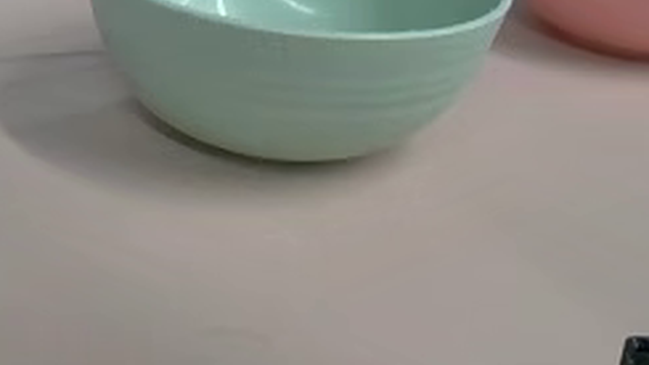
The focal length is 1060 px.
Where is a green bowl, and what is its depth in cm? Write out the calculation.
Pixel: (332, 59)
Edges: (91, 0), (477, 65)
Apparent span = sqrt((477 - 91)^2 + (65 - 0)^2) = 391 px
True span: about 11.2 cm
Distance from the camera = focal length * true span / apparent span = 1060 * 11.2 / 391 = 30.4 cm
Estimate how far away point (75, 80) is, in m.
0.374
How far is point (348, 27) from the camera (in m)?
0.378
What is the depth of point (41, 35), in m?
0.408
